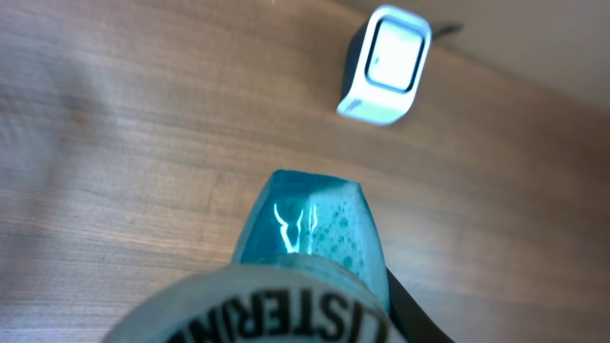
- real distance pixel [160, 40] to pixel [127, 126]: 113 millimeters
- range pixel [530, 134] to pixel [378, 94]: 360 millimeters
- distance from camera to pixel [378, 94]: 388 millimeters
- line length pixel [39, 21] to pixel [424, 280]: 580 millimeters
